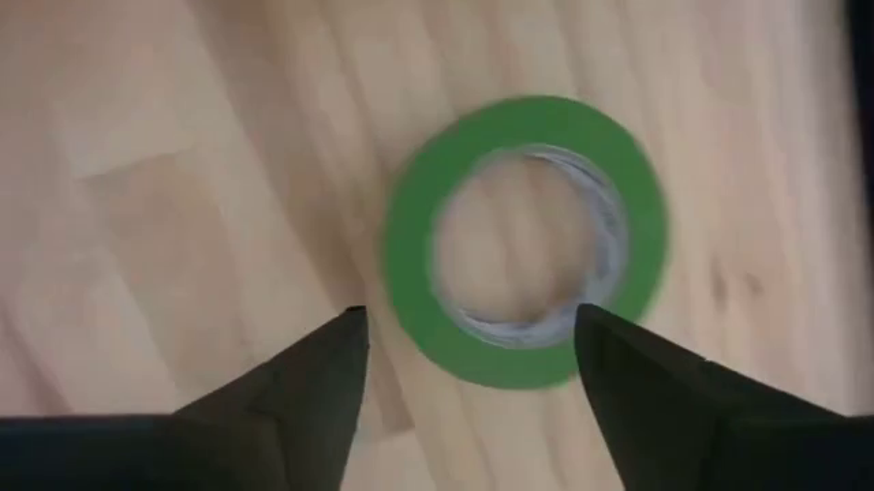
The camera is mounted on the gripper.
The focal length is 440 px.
The gripper must shift which way to line up with the green tape roll at [544, 127], left or right?
Right.
How far does the green tape roll at [544, 127] lie from the point of view of this shot?
~166 mm.
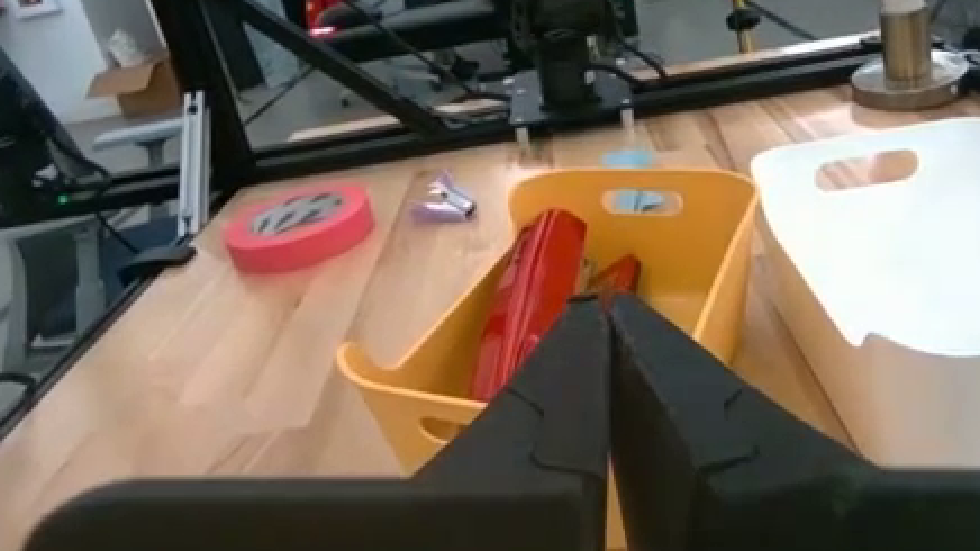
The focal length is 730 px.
The gripper must shift which way to line up with the yellow bin at [686, 239], left or right?
Right.
How far does the yellow bin at [686, 239] lie from the point of view of this shot?
~409 mm.
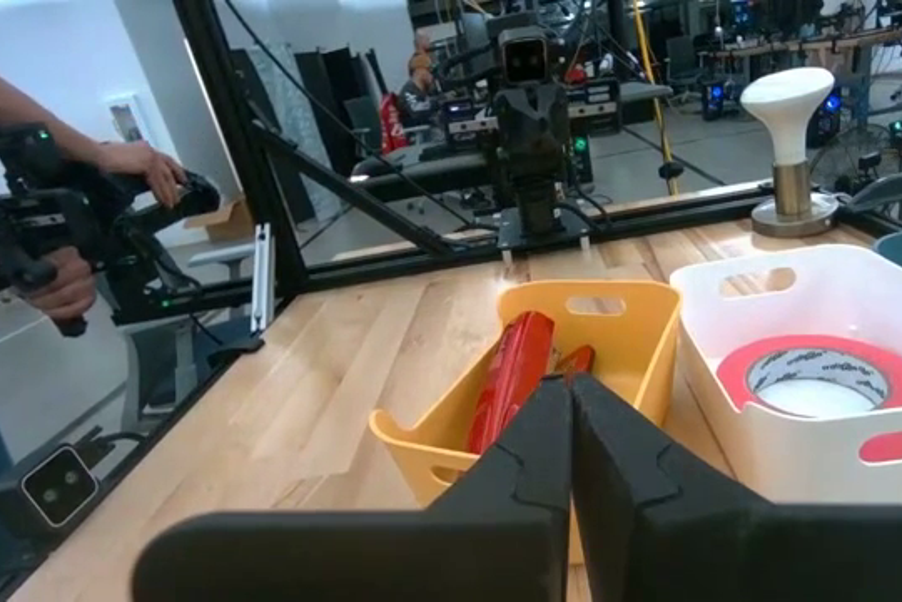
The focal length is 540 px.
The gripper must shift which way to line up with the white bin at [854, 298], left or right?
Right.
How far does the white bin at [854, 298] lie from the point of view of this shot?
~384 mm.
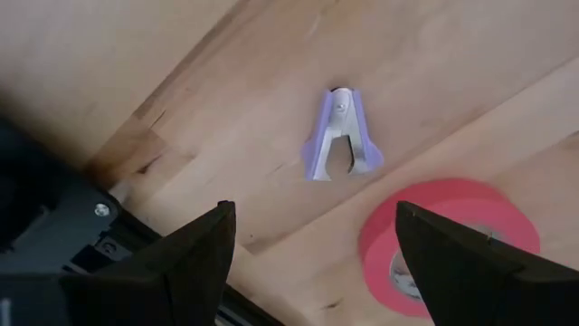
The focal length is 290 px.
The gripper must shift which way to line up with the pale lilac staple remover at [340, 122], left or right?
Right.
How far does the pale lilac staple remover at [340, 122] lie from the point of view of this shot?
~177 mm.
